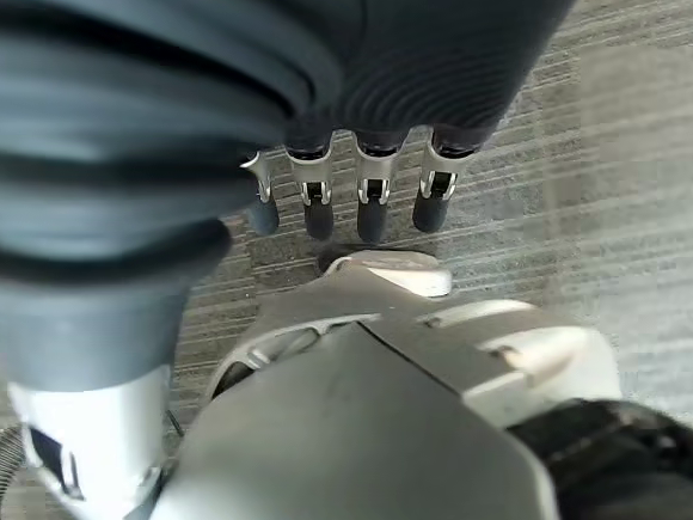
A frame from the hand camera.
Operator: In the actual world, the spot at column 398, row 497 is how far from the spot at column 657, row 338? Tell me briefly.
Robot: Looks like 66.1 centimetres.
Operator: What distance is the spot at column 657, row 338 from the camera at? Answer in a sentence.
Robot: It's 55.3 centimetres away.
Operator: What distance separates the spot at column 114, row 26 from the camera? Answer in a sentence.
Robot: The spot at column 114, row 26 sits about 3.9 centimetres away.
